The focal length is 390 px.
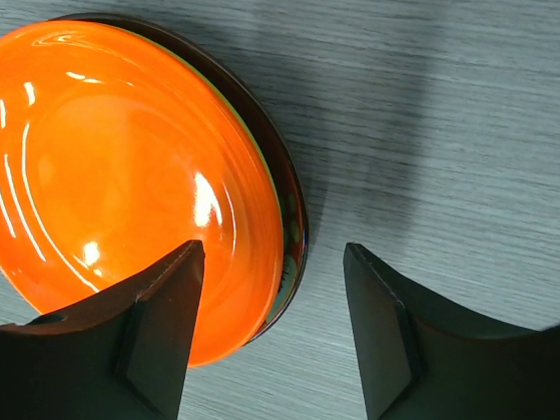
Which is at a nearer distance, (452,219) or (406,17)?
(406,17)

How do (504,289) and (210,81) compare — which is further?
(504,289)

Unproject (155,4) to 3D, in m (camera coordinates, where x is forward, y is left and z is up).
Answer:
(0.148, 0.048, 0.079)

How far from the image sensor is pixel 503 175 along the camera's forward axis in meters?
0.142

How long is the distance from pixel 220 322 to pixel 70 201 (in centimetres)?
8.6

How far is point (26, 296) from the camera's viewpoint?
0.189 meters

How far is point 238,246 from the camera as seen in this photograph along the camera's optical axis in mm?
149

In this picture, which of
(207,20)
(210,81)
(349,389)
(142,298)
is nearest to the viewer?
(142,298)

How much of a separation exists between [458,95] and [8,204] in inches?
7.66

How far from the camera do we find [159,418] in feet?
0.317

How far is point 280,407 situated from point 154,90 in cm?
18.3

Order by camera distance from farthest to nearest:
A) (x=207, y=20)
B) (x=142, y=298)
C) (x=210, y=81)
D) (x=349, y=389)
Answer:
(x=349, y=389)
(x=207, y=20)
(x=210, y=81)
(x=142, y=298)

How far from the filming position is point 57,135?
0.529 ft

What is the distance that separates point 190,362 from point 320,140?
112mm

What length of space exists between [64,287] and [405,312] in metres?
0.170

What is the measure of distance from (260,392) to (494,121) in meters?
0.180

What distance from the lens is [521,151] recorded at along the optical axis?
5.38 inches

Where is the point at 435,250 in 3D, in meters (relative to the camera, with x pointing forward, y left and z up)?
(0.160, -0.063, -0.016)

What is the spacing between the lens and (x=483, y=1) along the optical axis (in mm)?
121

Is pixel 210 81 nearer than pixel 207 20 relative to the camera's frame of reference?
Yes

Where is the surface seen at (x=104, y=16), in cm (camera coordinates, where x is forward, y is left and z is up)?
(13.6, 6.2, 6.9)

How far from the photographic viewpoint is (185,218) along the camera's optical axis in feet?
0.525

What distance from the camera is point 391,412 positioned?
0.280ft
